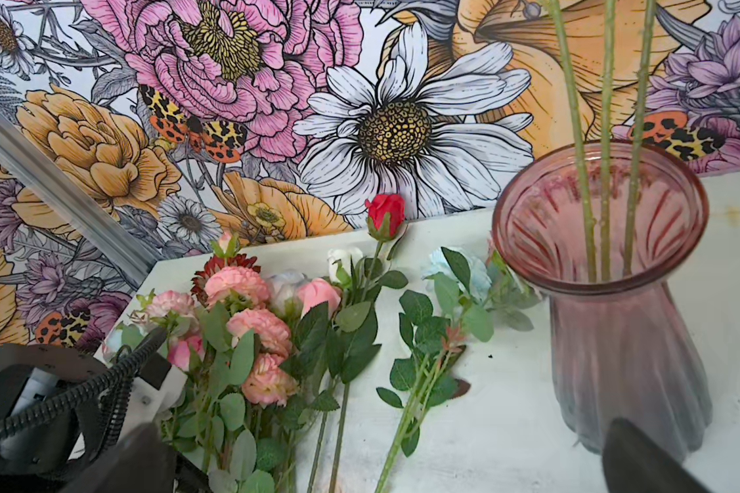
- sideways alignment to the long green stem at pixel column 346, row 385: left: 4.0cm
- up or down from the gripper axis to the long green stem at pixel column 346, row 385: down
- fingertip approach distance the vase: 12.1cm
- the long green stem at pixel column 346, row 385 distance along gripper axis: 27.5cm
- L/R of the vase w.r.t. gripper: right
